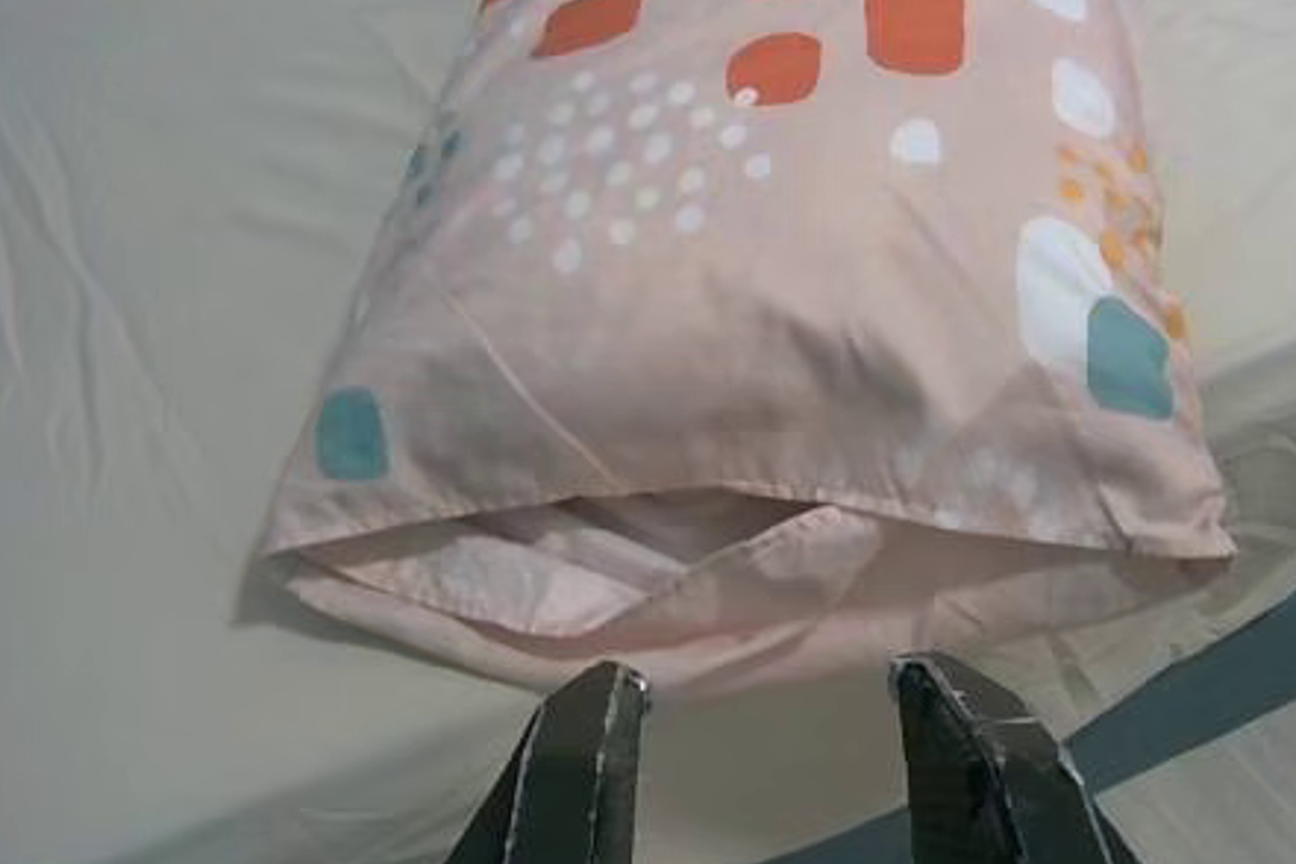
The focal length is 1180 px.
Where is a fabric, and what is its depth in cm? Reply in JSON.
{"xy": [756, 365], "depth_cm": 49.0}
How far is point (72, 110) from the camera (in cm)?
84.6
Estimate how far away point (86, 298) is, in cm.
73.3
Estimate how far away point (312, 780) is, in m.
0.53
